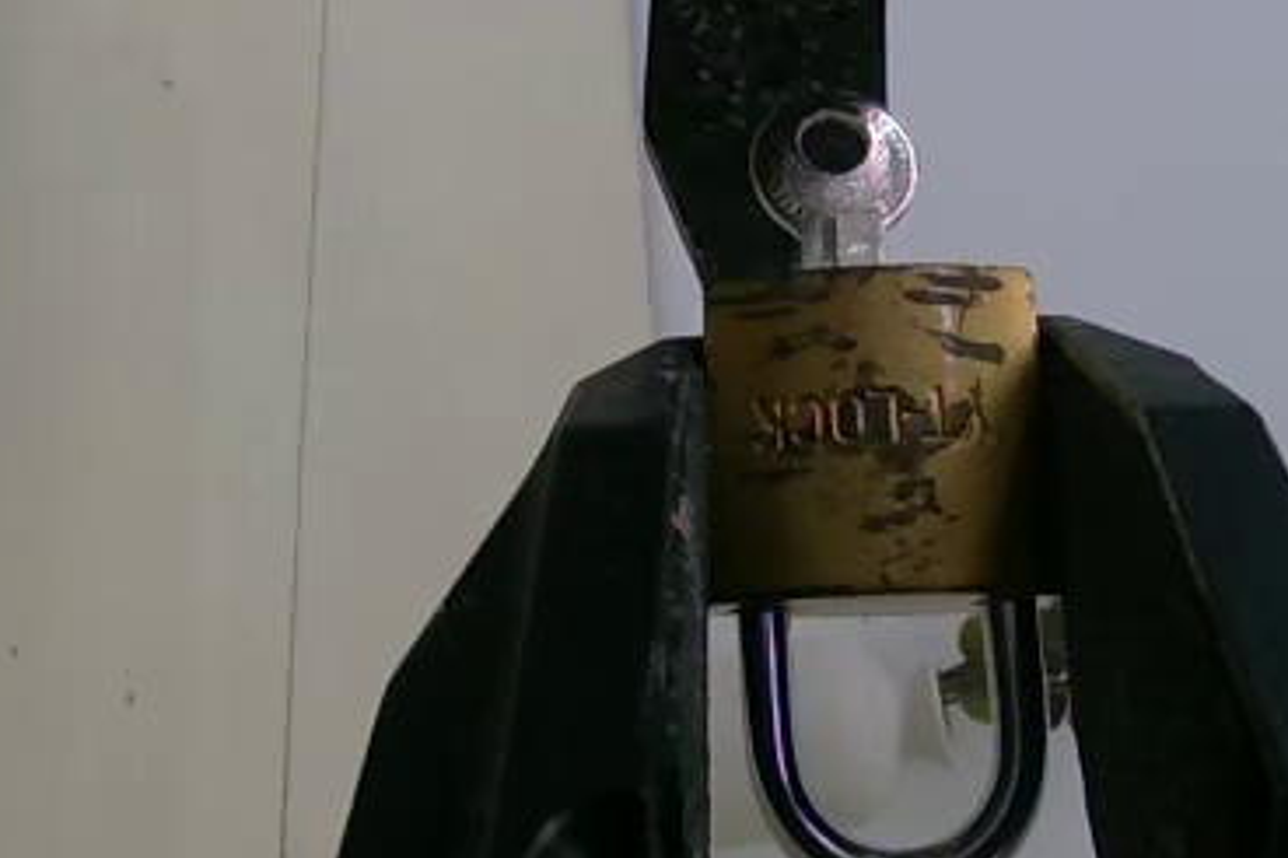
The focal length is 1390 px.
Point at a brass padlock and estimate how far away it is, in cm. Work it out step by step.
Position in the image: (873, 386)
Endpoints: (870, 267), (875, 593)
Apparent span = sqrt((875 - 870)^2 + (593 - 267)^2) = 326 px
Physical span ≈ 2.2 cm
Depth = focal length * physical span / apparent span = 1390 * 2.2 / 326 = 9.4 cm
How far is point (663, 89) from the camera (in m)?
0.122
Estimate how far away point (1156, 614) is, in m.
0.071
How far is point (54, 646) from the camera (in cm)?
25.4
